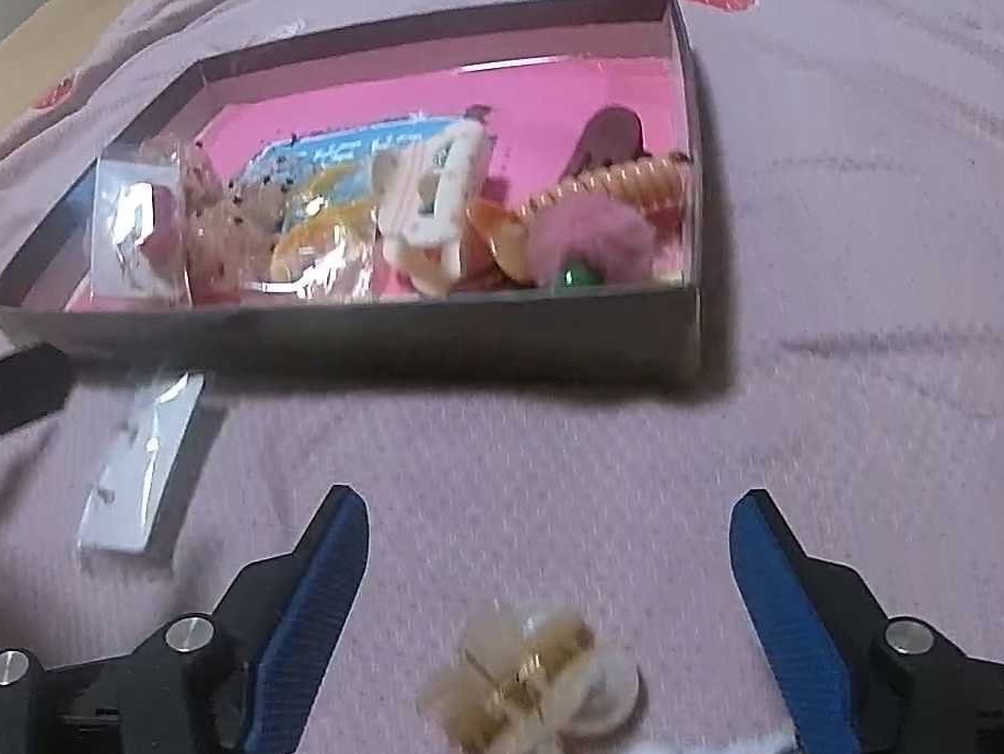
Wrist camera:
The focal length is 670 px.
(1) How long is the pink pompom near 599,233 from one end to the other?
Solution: 38 mm
